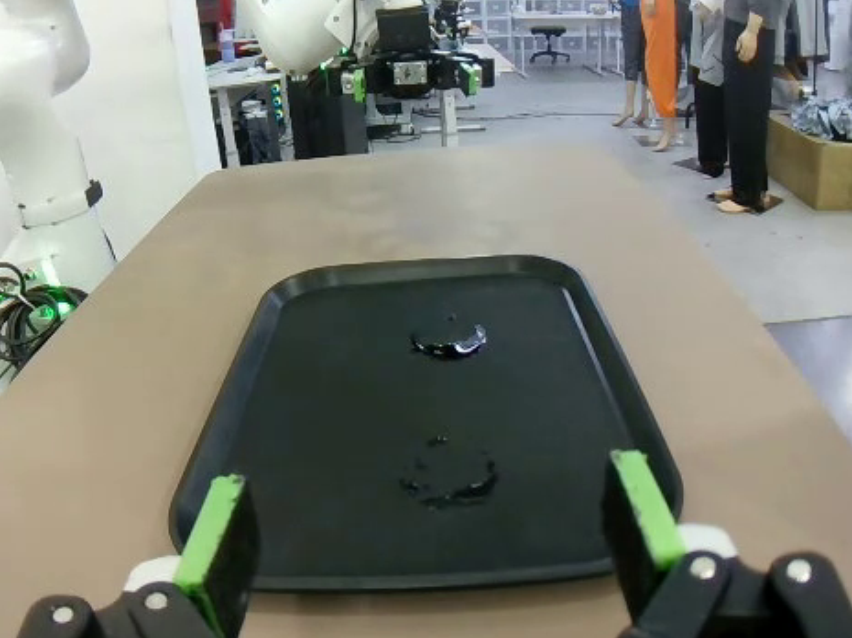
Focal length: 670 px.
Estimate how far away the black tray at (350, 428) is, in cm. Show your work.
Real span ≈ 25.5 cm
Edges: (200, 437), (651, 412)
Span in the image = sqrt((651 - 200)^2 + (437 - 412)^2) = 452 px
Distance = focal length * real span / span in the image = 670 * 25.5 / 452 = 37.8 cm
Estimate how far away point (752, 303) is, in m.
2.107
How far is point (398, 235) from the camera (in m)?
0.659
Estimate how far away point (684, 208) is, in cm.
293.1
